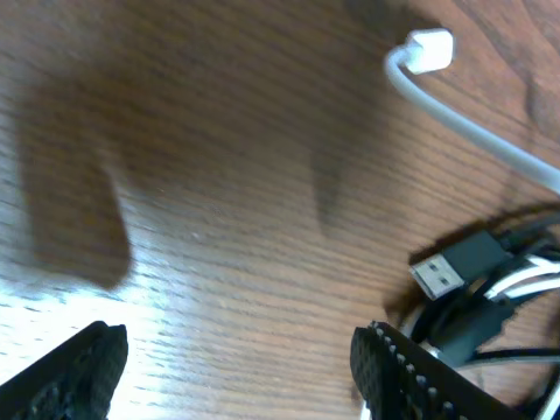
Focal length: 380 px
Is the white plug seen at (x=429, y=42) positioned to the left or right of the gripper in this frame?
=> I'd say right.
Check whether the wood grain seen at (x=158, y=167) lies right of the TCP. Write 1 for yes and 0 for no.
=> 0
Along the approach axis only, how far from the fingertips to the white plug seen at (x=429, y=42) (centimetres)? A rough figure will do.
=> 5 centimetres.
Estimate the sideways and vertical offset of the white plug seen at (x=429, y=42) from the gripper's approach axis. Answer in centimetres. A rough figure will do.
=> Shift 6 centimetres right and 7 centimetres up.
